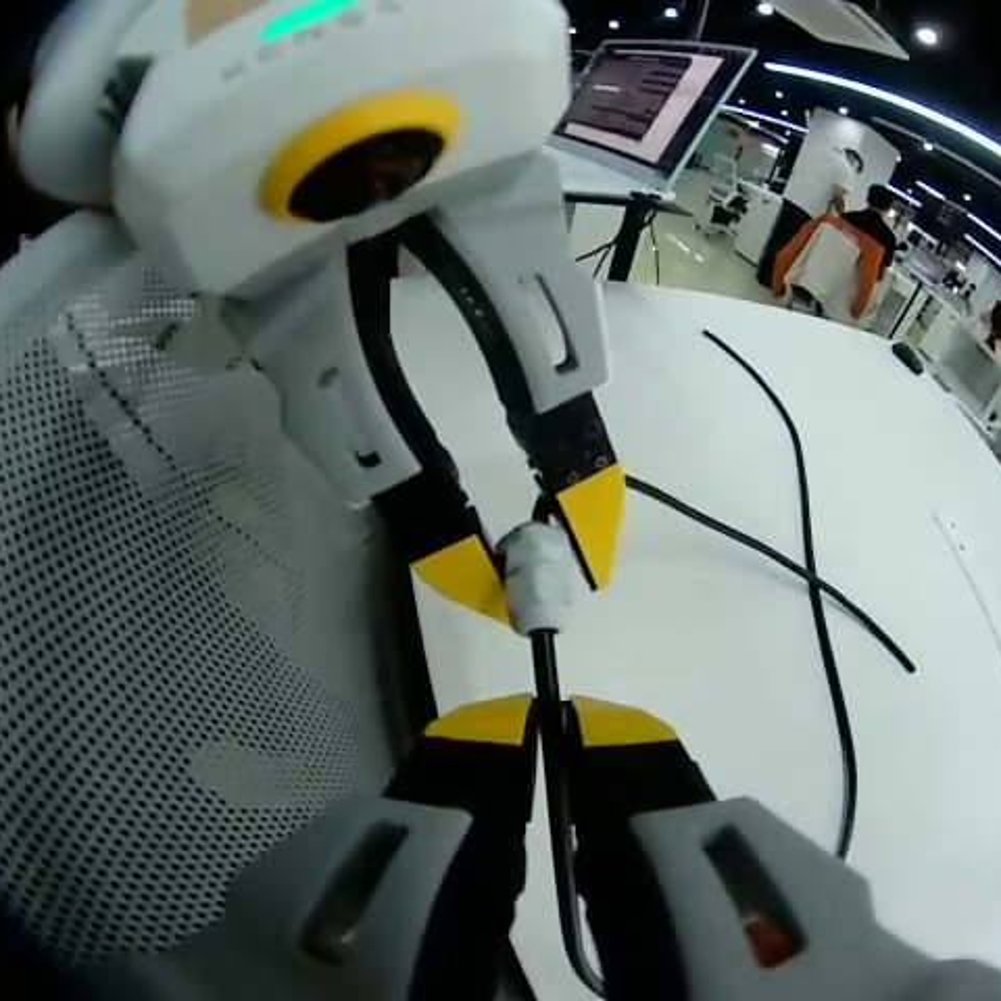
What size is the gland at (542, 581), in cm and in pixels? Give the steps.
Real size ≈ 3.2 cm
Edge pixels: (531, 521), (552, 630)
Size in the image = √((552 − 531)² + (630 − 521)²) = 111 px
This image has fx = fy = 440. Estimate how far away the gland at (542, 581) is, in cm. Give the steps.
Depth = focal length × real size / size in the image = 440 × 3.2 / 111 = 12.7 cm
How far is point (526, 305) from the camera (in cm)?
9.9
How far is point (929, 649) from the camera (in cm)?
28.5
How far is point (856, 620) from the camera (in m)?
0.289
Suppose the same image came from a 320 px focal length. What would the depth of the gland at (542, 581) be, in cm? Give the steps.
Depth = focal length × real size / size in the image = 320 × 3.2 / 111 = 9.2 cm
